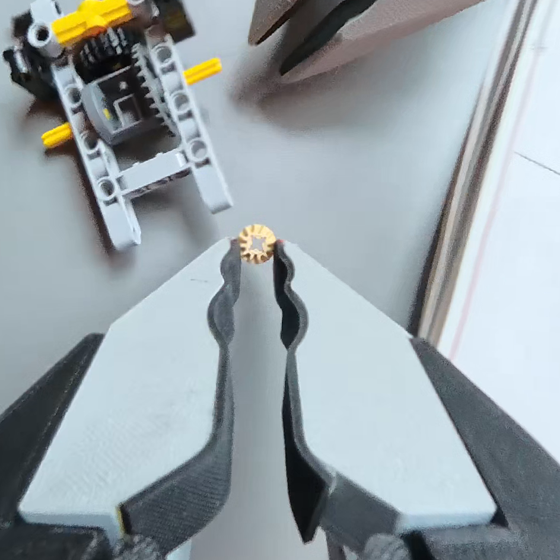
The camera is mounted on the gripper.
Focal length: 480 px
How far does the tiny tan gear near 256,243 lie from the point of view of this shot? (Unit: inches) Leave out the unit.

5.6

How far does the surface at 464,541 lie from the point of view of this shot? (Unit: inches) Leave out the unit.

2.4

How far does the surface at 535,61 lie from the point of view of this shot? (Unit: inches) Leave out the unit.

7.1

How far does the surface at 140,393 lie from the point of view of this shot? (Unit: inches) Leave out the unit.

3.2

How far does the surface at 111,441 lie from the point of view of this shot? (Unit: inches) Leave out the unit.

2.8

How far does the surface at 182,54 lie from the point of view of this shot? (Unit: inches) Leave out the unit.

6.7

